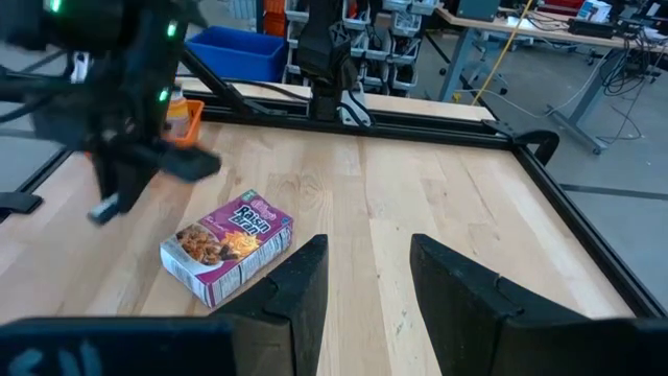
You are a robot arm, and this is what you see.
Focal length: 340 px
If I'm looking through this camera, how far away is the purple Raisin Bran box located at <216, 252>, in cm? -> Around 32.6 centimetres.
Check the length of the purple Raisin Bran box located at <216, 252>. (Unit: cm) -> It measures roughly 12.0 centimetres.
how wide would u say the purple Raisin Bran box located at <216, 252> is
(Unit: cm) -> It measures about 8.0 centimetres.
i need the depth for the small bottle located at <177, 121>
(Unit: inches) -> Roughly 18.8 inches.
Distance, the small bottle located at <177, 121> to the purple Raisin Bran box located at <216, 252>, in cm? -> Estimated: 24.4 centimetres.
